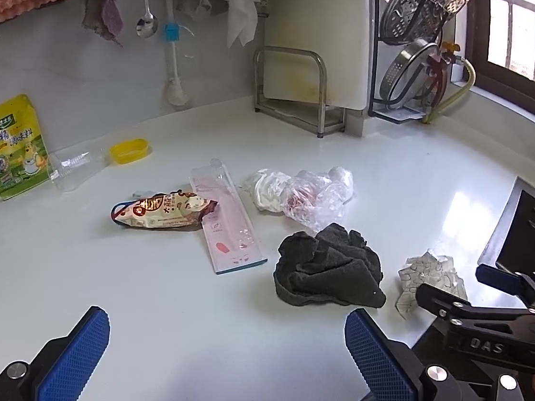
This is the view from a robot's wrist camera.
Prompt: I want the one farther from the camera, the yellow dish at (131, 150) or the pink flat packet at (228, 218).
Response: yellow dish

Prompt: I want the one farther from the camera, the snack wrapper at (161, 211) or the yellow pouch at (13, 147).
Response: yellow pouch

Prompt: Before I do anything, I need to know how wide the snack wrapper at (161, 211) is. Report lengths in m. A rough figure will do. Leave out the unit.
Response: 0.04

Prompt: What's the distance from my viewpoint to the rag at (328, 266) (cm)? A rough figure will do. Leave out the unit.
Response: 25

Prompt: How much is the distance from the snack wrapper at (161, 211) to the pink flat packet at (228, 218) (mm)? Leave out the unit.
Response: 80

